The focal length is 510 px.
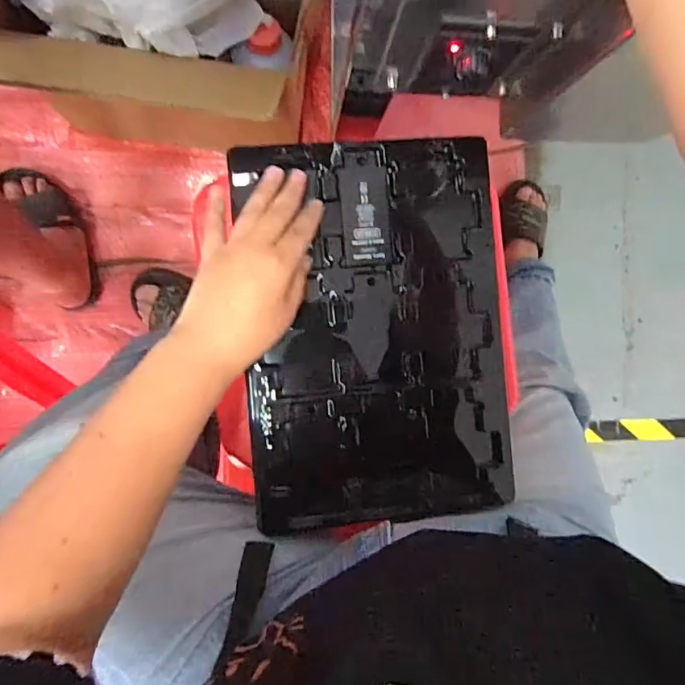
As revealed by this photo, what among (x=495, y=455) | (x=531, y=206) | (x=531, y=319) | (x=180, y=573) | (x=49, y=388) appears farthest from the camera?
(x=531, y=206)

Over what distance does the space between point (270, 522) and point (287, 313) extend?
189mm

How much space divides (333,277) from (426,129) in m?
0.419

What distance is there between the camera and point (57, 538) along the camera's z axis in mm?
259

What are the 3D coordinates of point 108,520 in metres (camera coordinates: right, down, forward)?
(-0.124, 0.094, 0.281)

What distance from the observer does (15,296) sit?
910 mm

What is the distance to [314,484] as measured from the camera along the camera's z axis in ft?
1.462

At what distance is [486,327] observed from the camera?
453 millimetres

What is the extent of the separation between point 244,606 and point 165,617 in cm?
5.8

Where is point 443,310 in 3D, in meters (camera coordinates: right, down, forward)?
(0.092, -0.029, 0.449)

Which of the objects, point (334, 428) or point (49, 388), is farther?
point (49, 388)

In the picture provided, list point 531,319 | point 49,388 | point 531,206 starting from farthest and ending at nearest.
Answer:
point 531,206, point 49,388, point 531,319

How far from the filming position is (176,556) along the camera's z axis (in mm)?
416

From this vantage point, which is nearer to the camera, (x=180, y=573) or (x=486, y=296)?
(x=180, y=573)

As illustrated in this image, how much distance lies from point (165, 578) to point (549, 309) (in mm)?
641

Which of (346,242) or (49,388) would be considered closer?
(346,242)

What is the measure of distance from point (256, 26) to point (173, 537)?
23.74 inches

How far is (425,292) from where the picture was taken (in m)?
0.447

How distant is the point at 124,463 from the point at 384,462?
0.741 ft

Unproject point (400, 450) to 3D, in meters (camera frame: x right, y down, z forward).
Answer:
(0.053, 0.094, 0.451)

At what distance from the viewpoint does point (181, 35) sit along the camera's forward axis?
23.55 inches

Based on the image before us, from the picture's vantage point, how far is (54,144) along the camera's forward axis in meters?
0.844

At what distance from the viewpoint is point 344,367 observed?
0.448 m
